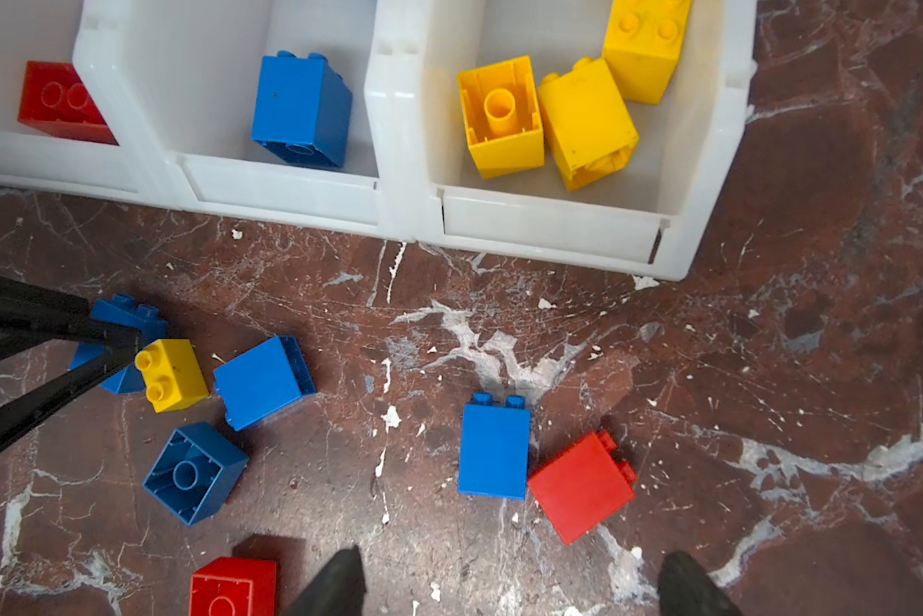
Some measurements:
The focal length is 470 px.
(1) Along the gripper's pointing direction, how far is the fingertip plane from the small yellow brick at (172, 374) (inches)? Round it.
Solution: 5 inches.
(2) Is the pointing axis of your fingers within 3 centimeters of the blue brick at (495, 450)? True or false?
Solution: False
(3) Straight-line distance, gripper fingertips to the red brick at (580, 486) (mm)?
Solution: roughly 124 millimeters
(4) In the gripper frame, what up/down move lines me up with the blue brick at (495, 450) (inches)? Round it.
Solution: Go 3 inches down.
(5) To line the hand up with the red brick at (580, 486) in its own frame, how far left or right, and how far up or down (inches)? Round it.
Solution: The gripper should go 1 inch right and 3 inches down.
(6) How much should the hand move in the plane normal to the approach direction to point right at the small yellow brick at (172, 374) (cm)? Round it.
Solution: Shift 17 centimeters left and 5 centimeters down.
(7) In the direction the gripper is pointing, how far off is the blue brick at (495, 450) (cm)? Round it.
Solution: Roughly 10 centimeters.
